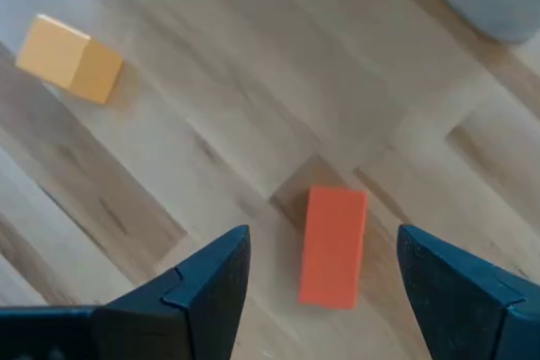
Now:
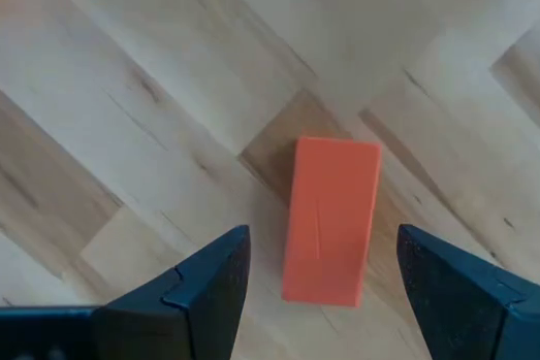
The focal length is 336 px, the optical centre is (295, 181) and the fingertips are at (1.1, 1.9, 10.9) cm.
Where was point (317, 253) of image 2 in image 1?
[323, 268]
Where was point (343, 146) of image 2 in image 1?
[341, 193]
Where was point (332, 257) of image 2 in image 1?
[334, 270]
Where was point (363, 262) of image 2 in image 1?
[356, 274]
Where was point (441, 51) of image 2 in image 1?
[409, 127]
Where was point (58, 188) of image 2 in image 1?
[142, 220]
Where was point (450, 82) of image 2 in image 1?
[416, 148]
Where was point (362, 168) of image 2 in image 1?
[354, 208]
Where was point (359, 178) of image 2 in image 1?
[352, 215]
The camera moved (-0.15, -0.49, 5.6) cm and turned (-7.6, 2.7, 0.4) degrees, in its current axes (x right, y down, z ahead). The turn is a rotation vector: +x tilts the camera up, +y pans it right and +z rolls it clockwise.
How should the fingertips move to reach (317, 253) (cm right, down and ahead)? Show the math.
Same point in image 1: (323, 268)
Lens distortion: small
With the camera's turn undone = (323, 268) rotated by (7.6, -2.7, -0.4) degrees = (307, 221)
Shift in y = 221 − 253 = -32 px
Pixels from centre = 221 − 181 = 40 px
Depth = (focal length × move down − pixels from centre × move ahead) ÷ shift = (336 × (-0.49) − 40 × 5.6) ÷ (-32) = (-164.64 − 224) ÷ (-32) = -388.64 ÷ (-32) = 12.1 cm
Right of the camera = (x − centre x) × depth ÷ focal length = (317 − 295) × 12.1 ÷ 336 = 0.8 cm
Down from the camera = (y − centre y) × depth ÷ focal length = (253 − 181) × 12.1 ÷ 336 = 2.6 cm
From the fingertips = (right, down, depth) − fingertips = (0.8, 2.6, 12.1) − (1.1, 1.9, 10.9) = (-0.3, 0.7, 1.2) cm
Would closing now pinch that exact spot? maybe
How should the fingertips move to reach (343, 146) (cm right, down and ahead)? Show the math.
Same point in image 1: (341, 193)
Lens distortion: small
With the camera's turn undone = (341, 193) rotated by (7.6, -2.7, -0.4) degrees = (325, 148)
Shift in x = 325 − 343 = -18 px
Pixels from centre = 325 − 295 = 30 px
Depth = (focal length × move right − pixels from centre × move ahead) ÷ shift = (336 × (-0.15) − 30 × 5.6) ÷ (-18) = (-50.4 − 168) ÷ (-18) = -218.4 ÷ (-18) = 12.1 cm
Right of the camera = (x − centre x) × depth ÷ focal length = (343 − 295) × 12.1 ÷ 336 = 1.7 cm
Down from the camera = (y − centre y) × depth ÷ focal length = (146 − 181) × 12.1 ÷ 336 = -1.3 cm
From the fingertips = (right, down, depth) − fingertips = (1.7, -1.3, 12.1) − (1.1, 1.9, 10.9) = (0.6, -3.2, 1.2) cm
Would closing now pinch that exact spot? no
